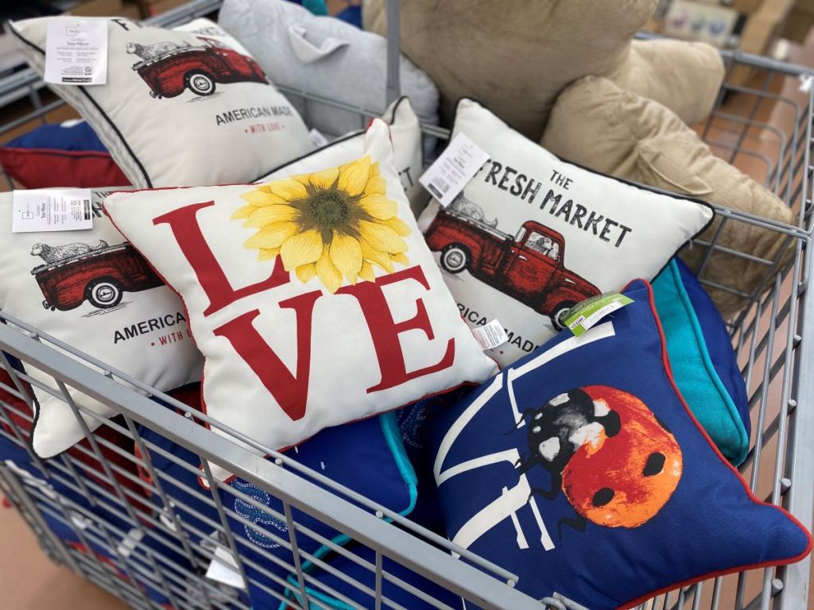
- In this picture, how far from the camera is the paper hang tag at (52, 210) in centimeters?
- 104.9 cm.
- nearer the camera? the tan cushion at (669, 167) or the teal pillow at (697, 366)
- The teal pillow.
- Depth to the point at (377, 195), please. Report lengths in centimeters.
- 104.8 cm.
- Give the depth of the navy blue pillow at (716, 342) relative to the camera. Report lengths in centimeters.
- 109.1 cm.
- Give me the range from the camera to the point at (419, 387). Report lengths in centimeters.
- 99.7 cm.
